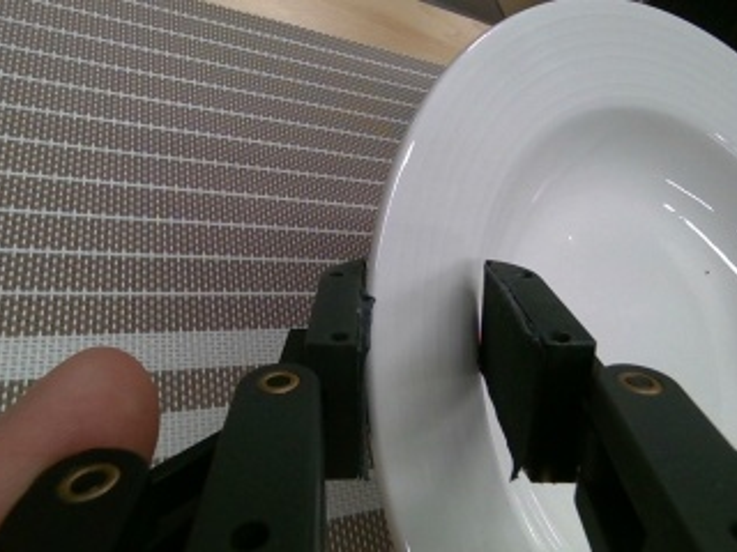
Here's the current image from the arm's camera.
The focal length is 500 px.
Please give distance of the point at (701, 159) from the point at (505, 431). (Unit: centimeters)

About 13.7 centimeters.

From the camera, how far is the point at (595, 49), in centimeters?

Estimated at 13.6 centimeters.

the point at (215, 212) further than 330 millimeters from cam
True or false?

false

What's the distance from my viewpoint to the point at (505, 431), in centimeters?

I'd estimate 8.4 centimeters.

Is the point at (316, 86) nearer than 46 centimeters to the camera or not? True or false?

true

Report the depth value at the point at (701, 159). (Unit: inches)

I'd estimate 6.5 inches.

